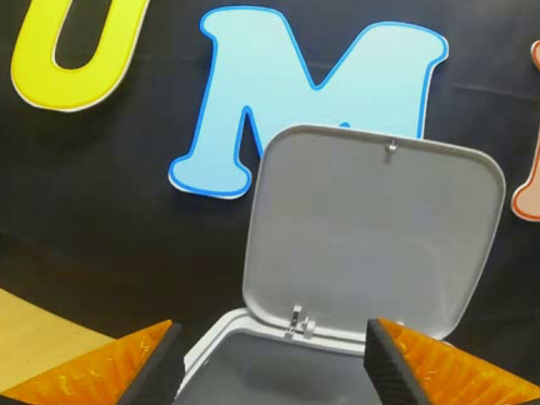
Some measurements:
- Point <75, 95> is less than 800mm from camera, true? Return a boolean.
- true
- point <411, 169> or point <303, 59> nearer to camera
- point <411, 169>
- Of point <368, 3> and point <51, 151>, which sits deeper in the scene?
- point <51, 151>
